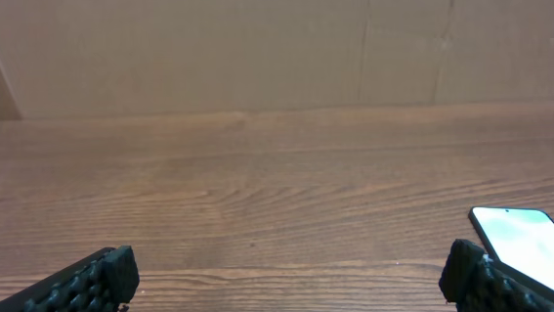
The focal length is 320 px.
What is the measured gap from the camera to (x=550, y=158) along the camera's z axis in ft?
1.418

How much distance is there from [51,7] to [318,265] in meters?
0.576

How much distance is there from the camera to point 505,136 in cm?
49.0

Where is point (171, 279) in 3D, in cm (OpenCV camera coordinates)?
(-9.8, 11.4, 29.4)

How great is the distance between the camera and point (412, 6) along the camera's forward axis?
0.523 metres

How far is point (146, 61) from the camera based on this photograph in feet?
1.835

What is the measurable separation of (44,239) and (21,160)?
8.79 inches

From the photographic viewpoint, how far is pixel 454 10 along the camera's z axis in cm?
52.7

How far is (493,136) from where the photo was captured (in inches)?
19.35

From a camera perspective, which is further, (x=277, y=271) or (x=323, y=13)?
(x=323, y=13)

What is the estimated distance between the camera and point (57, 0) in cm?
50.8

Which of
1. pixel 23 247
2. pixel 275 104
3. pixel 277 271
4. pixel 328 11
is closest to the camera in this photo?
pixel 277 271

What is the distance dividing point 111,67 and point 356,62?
0.437 m

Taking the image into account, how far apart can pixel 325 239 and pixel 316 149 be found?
7.17 inches

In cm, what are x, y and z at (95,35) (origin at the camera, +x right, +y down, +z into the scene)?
(-31.0, -20.5, 53.6)

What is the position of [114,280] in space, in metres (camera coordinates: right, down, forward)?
(-0.048, 0.037, 0.093)

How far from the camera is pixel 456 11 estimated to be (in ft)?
1.732

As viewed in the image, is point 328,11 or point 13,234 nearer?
point 13,234

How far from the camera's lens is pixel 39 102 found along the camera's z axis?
23.33 inches

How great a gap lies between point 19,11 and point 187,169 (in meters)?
0.396

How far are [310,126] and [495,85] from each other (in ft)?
1.212

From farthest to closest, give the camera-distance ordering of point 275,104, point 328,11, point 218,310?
point 275,104
point 328,11
point 218,310
